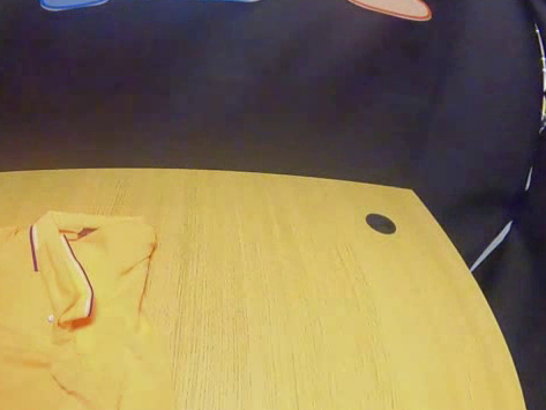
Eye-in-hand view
Roughly how far is the spot at pixel (367,334) from the shirt near (21,362) in the actual scene, in cm? Answer: The vector from the spot at pixel (367,334) to the shirt near (21,362) has a length of 36.3 centimeters.
Assess if the shirt near (21,362) is at a larger distance from the camera than the spot at pixel (247,107). Answer: no
What is the depth value of the spot at pixel (42,189), in cm? Answer: The z-distance from the camera to the spot at pixel (42,189) is 54.7 centimeters.
Could you check which is nearer to the camera, the spot at pixel (134,17) or the spot at pixel (293,353)? Answer: Checking the spot at pixel (134,17) against the spot at pixel (293,353), the one with less depth is the spot at pixel (293,353).
